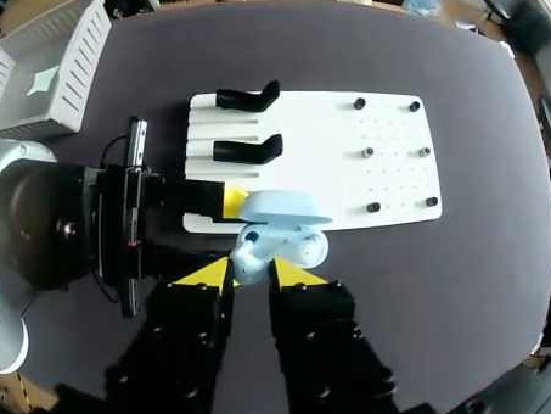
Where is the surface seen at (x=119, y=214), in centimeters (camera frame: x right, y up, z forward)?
(-9.0, -0.7, 13.1)

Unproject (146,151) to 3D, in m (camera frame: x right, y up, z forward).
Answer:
(-0.151, 0.062, 0.271)

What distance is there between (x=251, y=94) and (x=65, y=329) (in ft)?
1.311

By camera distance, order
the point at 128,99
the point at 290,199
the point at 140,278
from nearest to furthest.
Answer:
1. the point at 290,199
2. the point at 140,278
3. the point at 128,99

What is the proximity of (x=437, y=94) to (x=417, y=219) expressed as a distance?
18.9 centimetres

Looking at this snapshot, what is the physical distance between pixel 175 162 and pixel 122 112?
0.112 m

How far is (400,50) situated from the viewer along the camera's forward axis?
299 mm

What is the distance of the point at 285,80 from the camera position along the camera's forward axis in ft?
0.937

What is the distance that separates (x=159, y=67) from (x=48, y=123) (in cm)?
17.3

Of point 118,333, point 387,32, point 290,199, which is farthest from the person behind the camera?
point 387,32

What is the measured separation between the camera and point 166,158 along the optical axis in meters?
0.270

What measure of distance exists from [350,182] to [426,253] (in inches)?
5.22

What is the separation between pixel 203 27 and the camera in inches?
11.53

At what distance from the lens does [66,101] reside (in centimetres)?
22.9

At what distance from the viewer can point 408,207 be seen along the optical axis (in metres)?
0.267

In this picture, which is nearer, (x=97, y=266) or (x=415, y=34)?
(x=97, y=266)

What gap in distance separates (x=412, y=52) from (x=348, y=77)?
0.447ft

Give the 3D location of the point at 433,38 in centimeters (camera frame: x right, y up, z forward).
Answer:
(28.0, 27.1, 30.7)

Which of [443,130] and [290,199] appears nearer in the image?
[290,199]

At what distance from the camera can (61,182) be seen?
9.6 cm

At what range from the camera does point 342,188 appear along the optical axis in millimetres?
267

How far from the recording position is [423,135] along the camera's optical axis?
0.910ft
